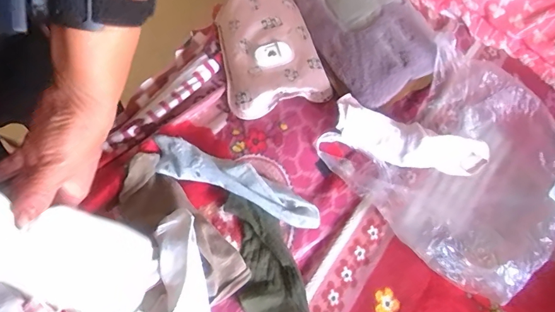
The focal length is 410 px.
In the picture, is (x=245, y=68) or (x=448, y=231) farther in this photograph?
(x=245, y=68)

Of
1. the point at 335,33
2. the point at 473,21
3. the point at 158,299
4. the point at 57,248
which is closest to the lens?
the point at 57,248

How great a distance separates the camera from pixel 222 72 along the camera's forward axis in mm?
673

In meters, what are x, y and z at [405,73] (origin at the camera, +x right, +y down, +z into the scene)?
(0.192, -0.125, 0.623)

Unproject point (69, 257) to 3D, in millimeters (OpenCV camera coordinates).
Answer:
(-163, 80, 325)

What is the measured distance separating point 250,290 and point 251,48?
367 millimetres

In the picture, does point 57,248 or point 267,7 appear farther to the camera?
point 267,7

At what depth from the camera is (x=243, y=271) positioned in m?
0.52

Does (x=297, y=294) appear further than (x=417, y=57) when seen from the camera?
No

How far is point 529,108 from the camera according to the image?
2.011ft

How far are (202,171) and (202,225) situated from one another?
76 millimetres

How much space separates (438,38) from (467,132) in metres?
0.15

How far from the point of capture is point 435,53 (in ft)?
2.12

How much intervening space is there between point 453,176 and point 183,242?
407 mm

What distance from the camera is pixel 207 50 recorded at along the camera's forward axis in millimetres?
691

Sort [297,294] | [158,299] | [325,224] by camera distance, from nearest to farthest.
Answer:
[158,299], [297,294], [325,224]

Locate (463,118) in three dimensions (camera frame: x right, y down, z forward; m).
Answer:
(0.288, -0.059, 0.642)

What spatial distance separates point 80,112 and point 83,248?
0.11 m

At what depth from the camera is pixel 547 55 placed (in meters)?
0.78

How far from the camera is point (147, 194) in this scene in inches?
22.09

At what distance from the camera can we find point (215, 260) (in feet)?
1.65

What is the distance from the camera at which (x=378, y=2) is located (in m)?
0.67

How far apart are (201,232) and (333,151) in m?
0.24
